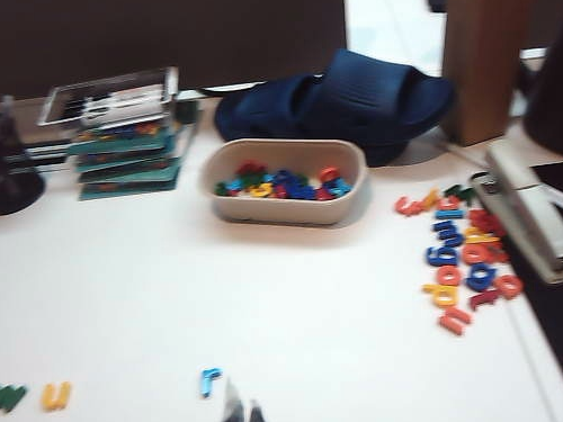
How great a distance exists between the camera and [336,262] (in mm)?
530

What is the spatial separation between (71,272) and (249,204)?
212 mm

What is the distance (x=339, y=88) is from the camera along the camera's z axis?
23.33 inches

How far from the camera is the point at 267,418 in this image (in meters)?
0.417

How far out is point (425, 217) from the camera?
1.837 ft

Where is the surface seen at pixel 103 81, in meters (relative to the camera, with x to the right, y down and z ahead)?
(-0.248, -0.180, 0.723)

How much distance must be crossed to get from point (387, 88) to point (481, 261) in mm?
225

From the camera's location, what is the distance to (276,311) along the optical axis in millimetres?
495

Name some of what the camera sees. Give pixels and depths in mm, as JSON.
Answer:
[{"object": "stapler", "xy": [529, 214], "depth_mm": 483}, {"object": "light blue letter", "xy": [207, 377], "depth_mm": 447}]

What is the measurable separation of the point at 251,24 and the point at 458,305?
0.478 m

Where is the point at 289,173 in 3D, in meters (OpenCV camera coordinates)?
(0.010, -0.046, 0.628)

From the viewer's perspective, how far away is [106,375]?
469 millimetres

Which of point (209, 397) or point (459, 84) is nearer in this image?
point (209, 397)

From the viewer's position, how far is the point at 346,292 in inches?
19.70

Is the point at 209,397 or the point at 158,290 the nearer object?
the point at 209,397

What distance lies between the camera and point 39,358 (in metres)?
0.494

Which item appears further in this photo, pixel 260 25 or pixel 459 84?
pixel 260 25

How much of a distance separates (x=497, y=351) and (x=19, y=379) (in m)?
0.429
